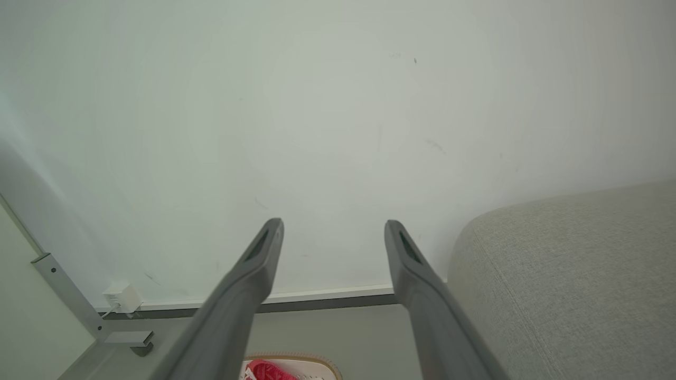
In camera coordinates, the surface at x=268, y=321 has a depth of 795mm.
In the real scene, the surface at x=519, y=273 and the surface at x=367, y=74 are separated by 413mm, point to point.
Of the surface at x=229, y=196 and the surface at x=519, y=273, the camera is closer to the surface at x=519, y=273.
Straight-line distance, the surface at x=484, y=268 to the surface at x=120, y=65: 804mm.
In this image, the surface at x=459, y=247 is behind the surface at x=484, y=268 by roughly 96mm.
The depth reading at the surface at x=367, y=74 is 481mm.
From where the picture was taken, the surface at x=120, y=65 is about 537mm away.
